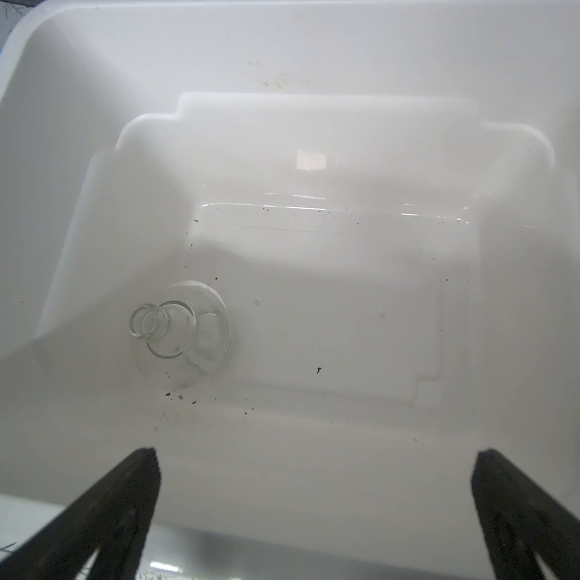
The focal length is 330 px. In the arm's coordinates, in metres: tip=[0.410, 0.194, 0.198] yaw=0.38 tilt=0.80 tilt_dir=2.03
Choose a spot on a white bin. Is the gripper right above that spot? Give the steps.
White bin: pixel (438, 184)
Where the gripper would land: (332, 424)
Offset right in the picture ~ 0.095 m
Offset up in the picture ~ 0.178 m
Picture right, in the arm's axes = (cos(yaw), sin(yaw)) = (cos(0.38), sin(0.38)) = (0.929, 0.371)
Picture up, in the arm's axes = (-sin(yaw), cos(yaw)) = (-0.371, 0.929)
Move = offset right * picture right + offset up * picture up = 0.095 * (0.929, 0.371) + 0.178 * (-0.371, 0.929) = (0.022, 0.201) m
Goal = tip + move = (0.410, 0.194) + (0.022, 0.201) = (0.432, 0.395) m
Length of the move = sqrt(0.022**2 + 0.201**2) = 0.202 m
Lined up (within 0.02 m)? 0.202 >= 0.02, so no
